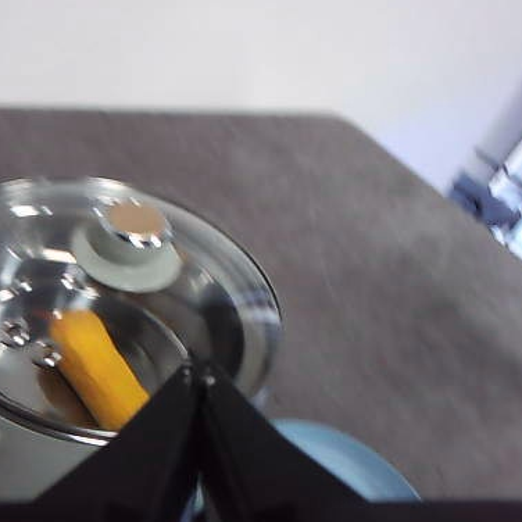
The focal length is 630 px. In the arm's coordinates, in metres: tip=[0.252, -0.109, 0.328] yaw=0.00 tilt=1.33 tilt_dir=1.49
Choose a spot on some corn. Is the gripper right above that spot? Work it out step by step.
Corn: at (97, 367)
Going straight down, the gripper lands: below the picture
Gap right in the picture ≈ -0.002 m
Gap up in the picture ≈ 0.216 m
Picture right, in the arm's axes = (cos(yaw), sin(yaw)) = (cos(0.00), sin(0.00)) = (1.000, 0.000)
Picture up, in the arm's axes = (-sin(yaw), cos(yaw)) = (0.000, 1.000)
Move = gap right × picture right + gap up × picture up = -0.002 × (1.000, 0.000) + 0.216 × (0.000, 1.000) = (-0.002, 0.216) m
Goal = tip + move = (0.252, -0.109) + (-0.002, 0.216) = (0.250, 0.107) m
Length of the move = √((-0.002)² + 0.216²) = 0.216 m
Lined up (within 0.02 m)? 0.216 ≥ 0.02, so no
